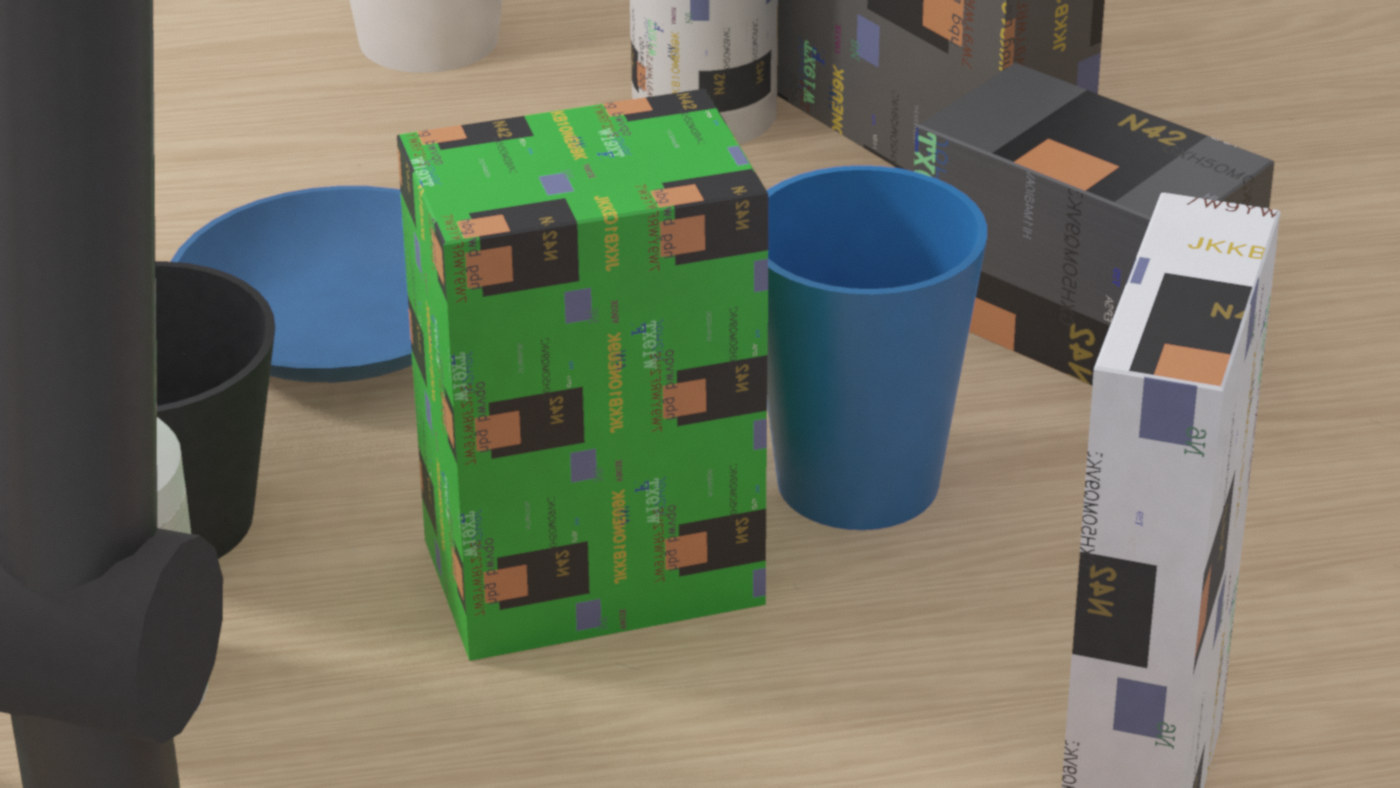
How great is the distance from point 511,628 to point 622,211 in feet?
0.505

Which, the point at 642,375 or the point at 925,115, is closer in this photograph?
the point at 642,375

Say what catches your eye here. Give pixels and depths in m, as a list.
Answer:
- cup (866, 346): 1.027 m

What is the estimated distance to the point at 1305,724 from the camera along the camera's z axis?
99.8 centimetres

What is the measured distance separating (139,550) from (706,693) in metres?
0.267

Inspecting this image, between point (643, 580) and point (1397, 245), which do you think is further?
point (1397, 245)

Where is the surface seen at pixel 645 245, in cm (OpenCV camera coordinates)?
(-1.6, -4.5, 95.5)

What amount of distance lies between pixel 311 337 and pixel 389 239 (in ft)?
0.199

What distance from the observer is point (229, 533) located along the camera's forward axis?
106.8 centimetres

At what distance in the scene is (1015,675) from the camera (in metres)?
1.018

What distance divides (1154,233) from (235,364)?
350 mm

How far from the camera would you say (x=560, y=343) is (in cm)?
96.6

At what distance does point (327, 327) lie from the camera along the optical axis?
117.9cm

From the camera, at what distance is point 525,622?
3.355 feet

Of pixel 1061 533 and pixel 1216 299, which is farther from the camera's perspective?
pixel 1061 533

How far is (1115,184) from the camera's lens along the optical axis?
1.115 meters

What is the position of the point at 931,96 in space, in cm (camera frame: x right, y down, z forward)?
(9.0, -11.6, 124.1)

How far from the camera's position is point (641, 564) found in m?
1.023
